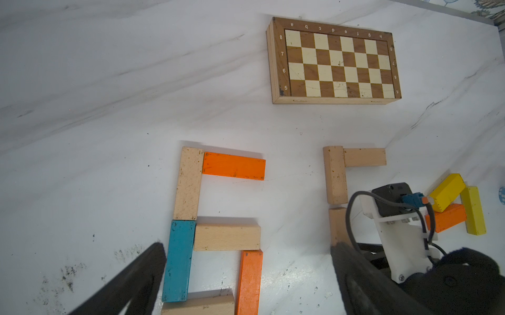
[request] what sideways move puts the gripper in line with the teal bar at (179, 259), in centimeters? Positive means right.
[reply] -8.8
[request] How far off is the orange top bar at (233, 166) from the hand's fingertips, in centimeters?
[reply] 16.1
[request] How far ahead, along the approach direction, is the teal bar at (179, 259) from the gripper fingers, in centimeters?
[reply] 7.9
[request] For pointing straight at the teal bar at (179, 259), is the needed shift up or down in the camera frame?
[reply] down
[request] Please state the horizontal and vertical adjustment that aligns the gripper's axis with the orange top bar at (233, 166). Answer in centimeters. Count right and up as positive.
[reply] -2.4, -4.0
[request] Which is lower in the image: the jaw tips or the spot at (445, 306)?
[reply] the spot at (445, 306)
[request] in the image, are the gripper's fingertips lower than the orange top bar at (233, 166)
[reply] yes
